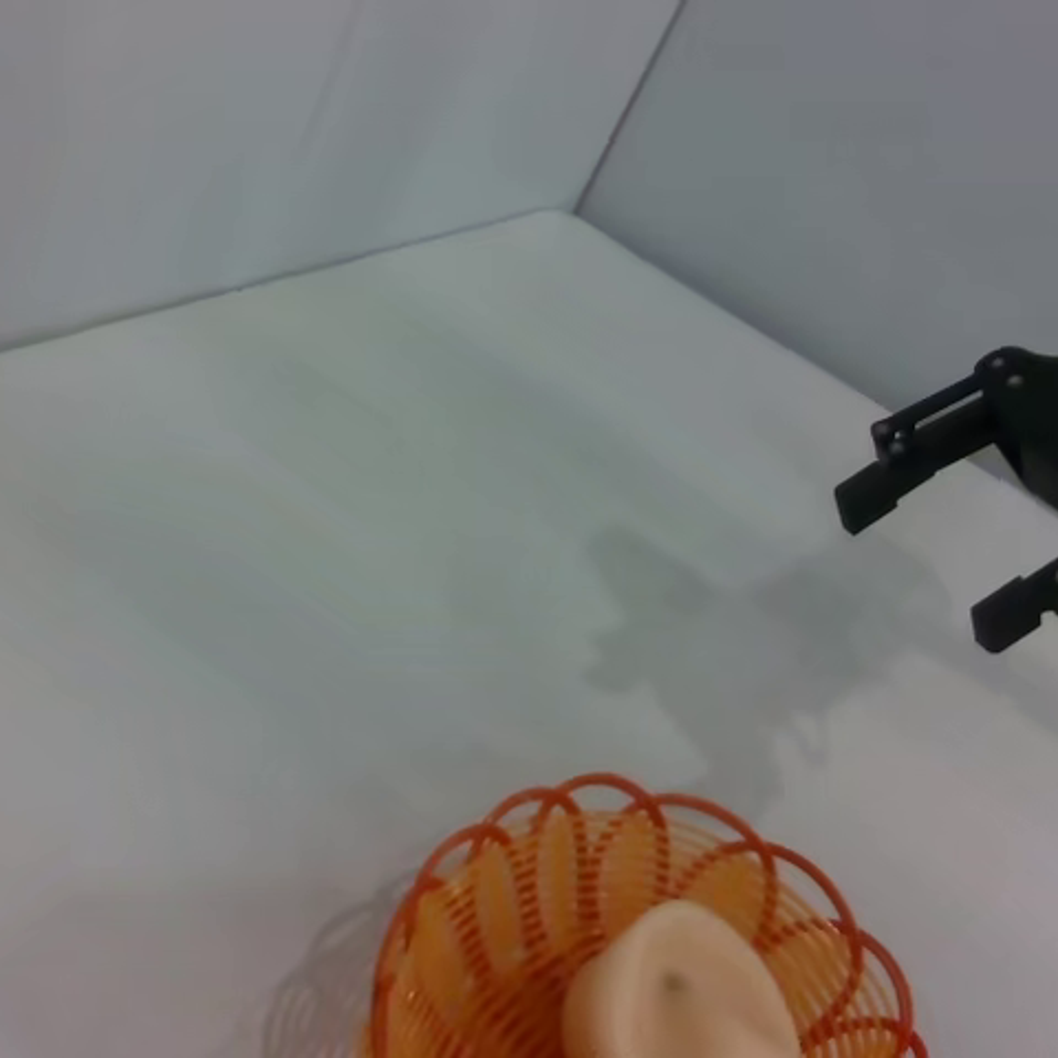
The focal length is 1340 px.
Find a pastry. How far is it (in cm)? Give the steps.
Location: (673, 999)
Endpoints: (576, 978), (774, 978)
Apparent size = 774 − 576 = 198 px
Physical size ≈ 5.4 cm
Distance from the camera = focal length × physical size / apparent size = 1340 × 5.4 / 198 = 36.5 cm
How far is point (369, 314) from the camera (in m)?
0.71
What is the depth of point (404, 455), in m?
0.61
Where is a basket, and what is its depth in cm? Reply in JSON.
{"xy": [488, 929], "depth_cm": 36.7}
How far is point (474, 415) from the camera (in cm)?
66.3
